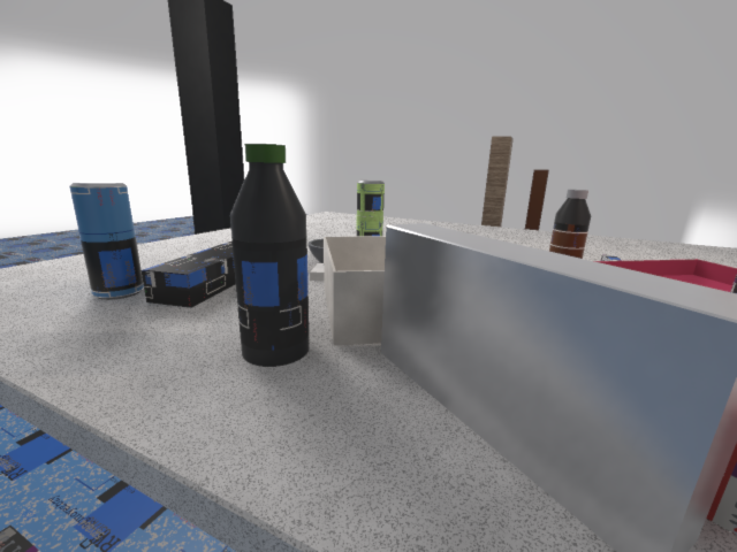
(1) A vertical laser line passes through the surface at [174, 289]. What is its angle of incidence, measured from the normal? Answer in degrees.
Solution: around 90°
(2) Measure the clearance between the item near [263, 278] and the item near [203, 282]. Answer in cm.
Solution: around 11.8 cm
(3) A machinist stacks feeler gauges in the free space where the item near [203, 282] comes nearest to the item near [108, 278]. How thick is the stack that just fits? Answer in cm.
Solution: around 2.9 cm
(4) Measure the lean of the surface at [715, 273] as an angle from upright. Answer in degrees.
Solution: around 1°
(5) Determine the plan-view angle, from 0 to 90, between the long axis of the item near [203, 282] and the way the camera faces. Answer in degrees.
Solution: around 12°
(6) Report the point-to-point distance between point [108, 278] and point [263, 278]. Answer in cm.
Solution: around 26.1 cm
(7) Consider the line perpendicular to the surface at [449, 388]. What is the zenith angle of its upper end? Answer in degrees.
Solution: around 90°
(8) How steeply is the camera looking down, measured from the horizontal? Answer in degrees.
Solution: around 17°
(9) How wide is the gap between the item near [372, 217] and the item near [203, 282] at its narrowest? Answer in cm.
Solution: around 20.8 cm
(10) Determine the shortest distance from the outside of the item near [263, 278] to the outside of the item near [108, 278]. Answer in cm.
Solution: around 20.6 cm
